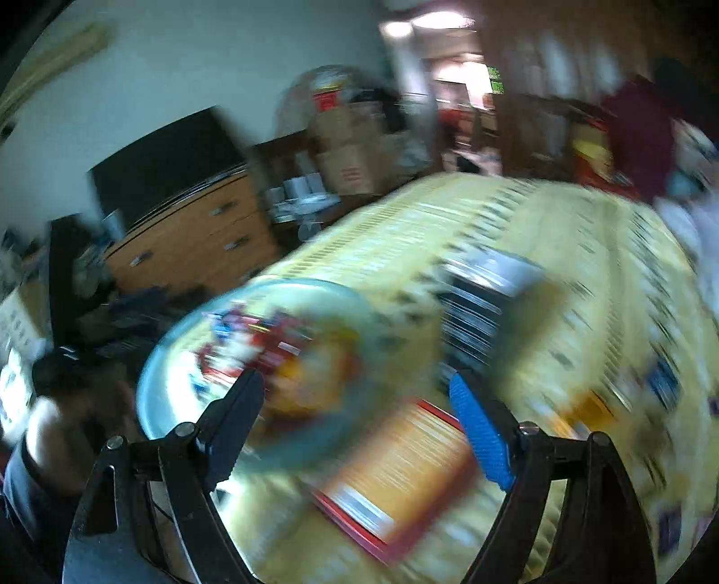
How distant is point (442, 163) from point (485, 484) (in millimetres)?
2879

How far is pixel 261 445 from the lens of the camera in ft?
0.727

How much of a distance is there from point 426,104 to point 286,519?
2651mm

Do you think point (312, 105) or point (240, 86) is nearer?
point (240, 86)

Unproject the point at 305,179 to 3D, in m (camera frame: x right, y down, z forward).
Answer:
(-0.307, -0.701, 1.482)

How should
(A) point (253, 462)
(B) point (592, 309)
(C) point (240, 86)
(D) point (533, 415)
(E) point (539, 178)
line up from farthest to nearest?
(E) point (539, 178) > (C) point (240, 86) > (B) point (592, 309) > (D) point (533, 415) > (A) point (253, 462)

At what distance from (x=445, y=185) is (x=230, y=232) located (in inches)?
37.72

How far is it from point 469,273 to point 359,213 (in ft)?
2.486

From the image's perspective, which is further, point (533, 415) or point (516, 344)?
point (516, 344)

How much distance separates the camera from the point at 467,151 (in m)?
3.518

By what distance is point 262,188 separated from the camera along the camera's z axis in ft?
4.753

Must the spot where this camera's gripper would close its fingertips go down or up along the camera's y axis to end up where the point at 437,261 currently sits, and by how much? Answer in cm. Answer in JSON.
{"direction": "up", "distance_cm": 12.1}

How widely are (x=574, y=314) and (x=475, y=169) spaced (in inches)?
112.82

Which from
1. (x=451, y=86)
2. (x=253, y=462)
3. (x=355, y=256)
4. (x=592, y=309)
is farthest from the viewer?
(x=451, y=86)

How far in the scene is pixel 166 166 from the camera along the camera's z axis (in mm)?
1002

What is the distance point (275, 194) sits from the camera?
56.68 inches

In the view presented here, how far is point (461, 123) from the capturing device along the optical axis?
329.4 centimetres

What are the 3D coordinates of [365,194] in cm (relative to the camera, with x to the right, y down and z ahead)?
(4.3, -63.3, 158.9)

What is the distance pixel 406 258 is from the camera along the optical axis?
2.055 feet

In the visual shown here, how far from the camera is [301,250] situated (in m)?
0.798

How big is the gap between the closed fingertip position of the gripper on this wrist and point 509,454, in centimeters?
7.9

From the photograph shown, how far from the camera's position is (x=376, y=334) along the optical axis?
298 millimetres

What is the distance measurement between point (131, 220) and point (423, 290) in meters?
1.275

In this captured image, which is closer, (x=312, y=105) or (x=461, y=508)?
(x=461, y=508)

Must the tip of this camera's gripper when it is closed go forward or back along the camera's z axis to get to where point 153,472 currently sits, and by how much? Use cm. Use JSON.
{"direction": "back", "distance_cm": 7.4}

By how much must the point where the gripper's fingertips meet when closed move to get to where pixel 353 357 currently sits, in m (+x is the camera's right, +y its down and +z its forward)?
(-0.006, 0.025, 0.154)

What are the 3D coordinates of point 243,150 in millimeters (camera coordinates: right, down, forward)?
(-623, -805, 1240)
